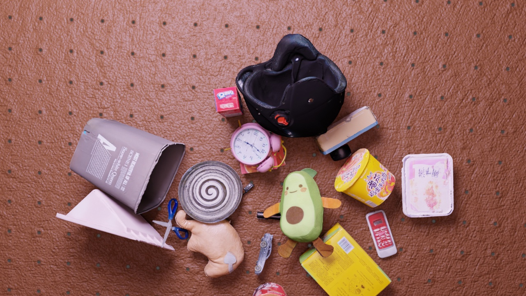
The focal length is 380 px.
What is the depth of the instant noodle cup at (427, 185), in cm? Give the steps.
Edges: (427, 154), (427, 216)
Real size ≈ 17.6 cm
Apparent size = 216 - 154 = 62 px
Distance from the camera = focal length × real size / apparent size = 380 × 17.6 / 62 = 107.9 cm
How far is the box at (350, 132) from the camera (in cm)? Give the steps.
Edges: (318, 146), (373, 113)
Real size ≈ 17.5 cm
Apparent size = √((373 - 318)² + (146 - 113)²) = 64 px
Distance from the camera = focal length × real size / apparent size = 380 × 17.5 / 64 = 103.9 cm
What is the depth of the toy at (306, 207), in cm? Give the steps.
Edges: (289, 173), (289, 256)
Real size ≈ 22.7 cm
Apparent size = 256 - 173 = 83 px
Distance from the camera = focal length × real size / apparent size = 380 × 22.7 / 83 = 103.9 cm
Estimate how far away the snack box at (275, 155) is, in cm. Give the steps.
Edges: (241, 173), (286, 148)
Real size ≈ 14.5 cm
Apparent size = √((286 - 241)² + (173 - 148)²) = 51 px
Distance from the camera = focal length × real size / apparent size = 380 × 14.5 / 51 = 108.0 cm
